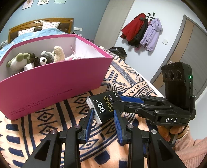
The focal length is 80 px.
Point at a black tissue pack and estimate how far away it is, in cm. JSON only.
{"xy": [103, 105], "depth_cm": 12.3}
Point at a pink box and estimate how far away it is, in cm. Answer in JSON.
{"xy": [51, 82], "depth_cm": 11.5}
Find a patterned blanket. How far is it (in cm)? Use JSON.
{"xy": [42, 130], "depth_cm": 10.8}
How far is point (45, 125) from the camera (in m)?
0.119
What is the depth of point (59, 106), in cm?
16.0
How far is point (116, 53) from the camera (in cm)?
143.9
